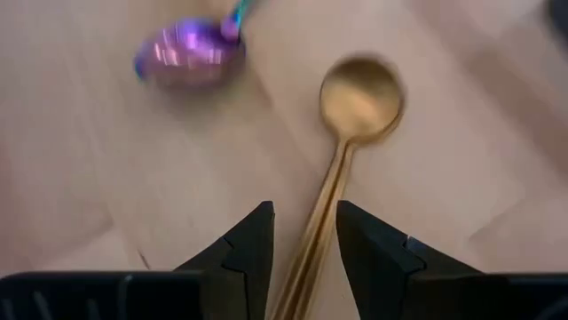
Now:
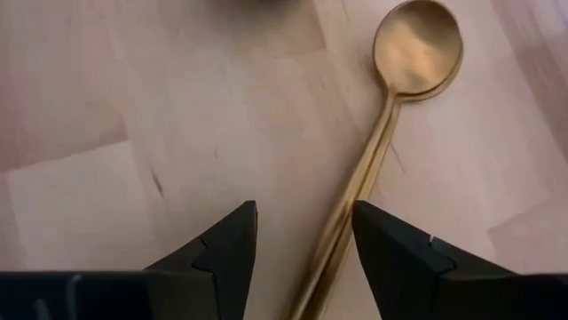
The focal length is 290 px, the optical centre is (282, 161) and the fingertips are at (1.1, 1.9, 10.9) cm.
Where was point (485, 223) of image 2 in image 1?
[465, 231]
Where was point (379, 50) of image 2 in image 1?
[326, 105]
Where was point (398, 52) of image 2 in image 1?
[343, 105]
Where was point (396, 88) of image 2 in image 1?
[347, 134]
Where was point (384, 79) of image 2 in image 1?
[335, 128]
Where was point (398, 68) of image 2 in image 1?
[346, 118]
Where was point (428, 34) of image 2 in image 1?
[369, 87]
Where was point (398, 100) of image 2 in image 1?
[351, 144]
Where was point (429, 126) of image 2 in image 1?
[384, 162]
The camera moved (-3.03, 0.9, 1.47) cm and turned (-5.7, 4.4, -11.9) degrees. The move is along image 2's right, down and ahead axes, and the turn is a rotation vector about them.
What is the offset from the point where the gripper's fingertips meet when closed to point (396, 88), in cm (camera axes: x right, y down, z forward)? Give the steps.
Match in image 1: (347, 134)
Lens distortion: small
Corrected for the turn = (347, 134) rotated by (5.7, -4.4, 11.9) degrees = (332, 117)
Disparity in x = 332 − 396 = -64 px
Pixels from centre = 332 − 282 = 50 px
Depth = (focal length × move right − pixels from centre × move ahead) ÷ disparity = (290 × (-3.03) − 50 × 1.47) ÷ (-64) = (-878.7 − 73.5) ÷ (-64) = -952.2 ÷ (-64) = 14.9 cm
Right of the camera = (x − centre x) × depth ÷ focal length = (396 − 282) × 14.9 ÷ 290 = 5.9 cm
Down from the camera = (y − centre y) × depth ÷ focal length = (88 − 161) × 14.9 ÷ 290 = -3.8 cm
Offset = (right, down, depth) − fingertips = (5.9, -3.8, 14.9) − (1.1, 1.9, 10.9) = (4.8, -5.7, 4.0) cm
Between the fingers? no
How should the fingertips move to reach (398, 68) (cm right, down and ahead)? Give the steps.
Match in image 1: (346, 118)
Lens distortion: small
Corrected for the turn = (346, 118) rotated by (5.7, -4.4, 11.9) degrees = (334, 101)
Disparity in x = 334 − 398 = -64 px
Pixels from centre = 334 − 282 = 52 px
Depth = (focal length × move right − pixels from centre × move ahead) ÷ disparity = (290 × (-3.03) − 52 × 1.47) ÷ (-64) = (-878.7 − 76.44) ÷ (-64) = -955.14 ÷ (-64) = 14.9 cm
Right of the camera = (x − centre x) × depth ÷ focal length = (398 − 282) × 14.9 ÷ 290 = 6.0 cm
Down from the camera = (y − centre y) × depth ÷ focal length = (68 − 161) × 14.9 ÷ 290 = -4.8 cm
Offset = (right, down, depth) − fingertips = (6.0, -4.8, 14.9) − (1.1, 1.9, 10.9) = (4.9, -6.7, 4.0) cm
Between the fingers? no
